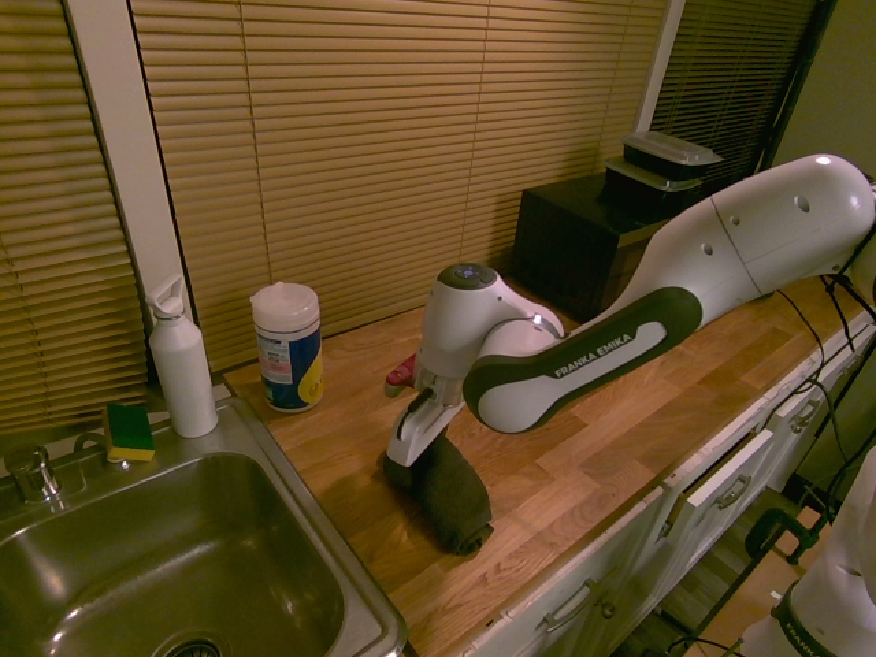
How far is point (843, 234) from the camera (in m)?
0.468
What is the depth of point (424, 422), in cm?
69.3
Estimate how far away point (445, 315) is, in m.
0.640
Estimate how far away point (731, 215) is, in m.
0.499
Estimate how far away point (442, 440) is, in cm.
82.5
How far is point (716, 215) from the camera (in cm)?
50.8
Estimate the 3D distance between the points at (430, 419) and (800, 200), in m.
0.458
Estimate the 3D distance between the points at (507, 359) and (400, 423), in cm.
17.7
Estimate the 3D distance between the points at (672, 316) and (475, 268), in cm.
23.8
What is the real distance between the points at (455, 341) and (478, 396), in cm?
9.2
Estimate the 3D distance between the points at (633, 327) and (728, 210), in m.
0.137
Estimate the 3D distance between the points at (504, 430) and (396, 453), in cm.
18.1
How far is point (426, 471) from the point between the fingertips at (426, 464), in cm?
2.2
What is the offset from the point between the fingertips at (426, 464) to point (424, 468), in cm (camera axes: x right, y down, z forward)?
-0.2, 0.0, -2.4
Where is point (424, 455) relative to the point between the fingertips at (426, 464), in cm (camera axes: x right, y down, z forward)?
-0.1, -2.6, -4.9
